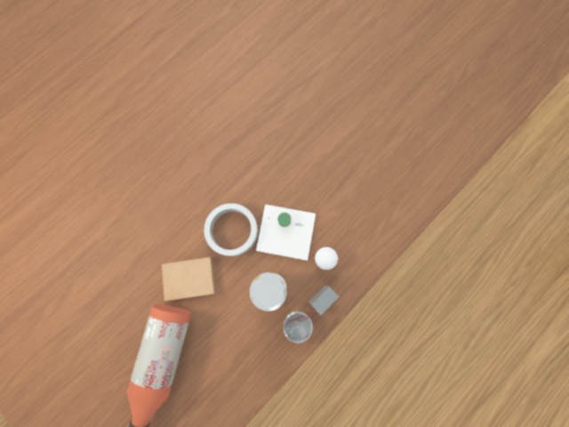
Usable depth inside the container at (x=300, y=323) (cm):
2.0
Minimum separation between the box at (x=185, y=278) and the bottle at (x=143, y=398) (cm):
0.7
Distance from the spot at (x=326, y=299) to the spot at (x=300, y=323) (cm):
8.6
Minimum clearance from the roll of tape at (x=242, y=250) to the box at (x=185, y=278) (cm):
1.4
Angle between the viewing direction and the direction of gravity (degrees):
11
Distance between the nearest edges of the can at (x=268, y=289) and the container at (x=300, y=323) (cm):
2.8
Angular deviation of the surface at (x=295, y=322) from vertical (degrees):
90
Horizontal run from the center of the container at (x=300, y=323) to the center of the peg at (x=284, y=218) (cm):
19.0
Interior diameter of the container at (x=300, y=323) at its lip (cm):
4.6
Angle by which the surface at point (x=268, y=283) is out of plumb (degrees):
90
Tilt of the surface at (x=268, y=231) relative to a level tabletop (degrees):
1
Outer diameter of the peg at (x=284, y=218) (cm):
2.5
